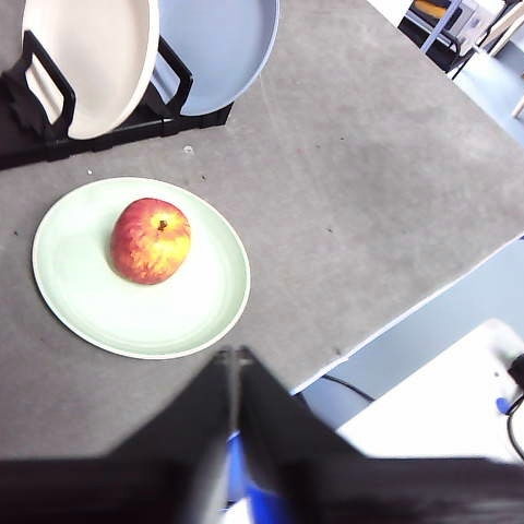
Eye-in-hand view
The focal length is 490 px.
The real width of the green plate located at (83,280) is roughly 0.201 m.
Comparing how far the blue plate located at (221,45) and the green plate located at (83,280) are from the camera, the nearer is the green plate.
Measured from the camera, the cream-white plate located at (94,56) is 0.514 m away.
